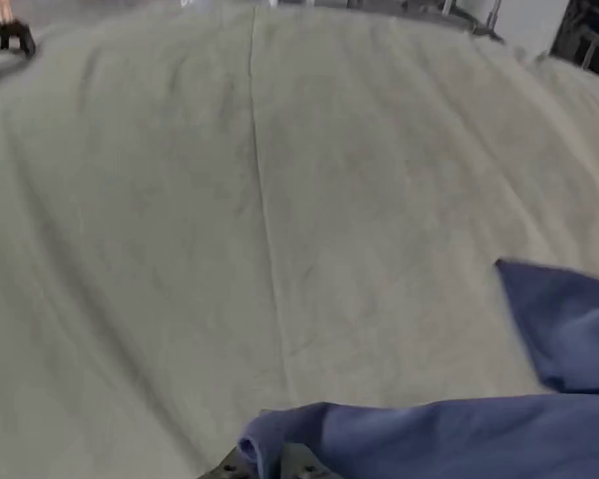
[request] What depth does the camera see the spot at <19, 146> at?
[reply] 8.9 inches
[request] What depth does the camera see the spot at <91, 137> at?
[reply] 9.2 inches
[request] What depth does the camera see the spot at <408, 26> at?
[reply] 21.0 inches
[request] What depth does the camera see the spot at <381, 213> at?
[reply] 8.1 inches
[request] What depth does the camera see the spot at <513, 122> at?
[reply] 13.2 inches
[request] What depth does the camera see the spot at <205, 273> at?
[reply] 6.5 inches
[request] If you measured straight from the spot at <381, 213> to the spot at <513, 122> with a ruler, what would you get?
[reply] 9.6 inches
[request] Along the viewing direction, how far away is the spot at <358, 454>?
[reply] 4.6 inches
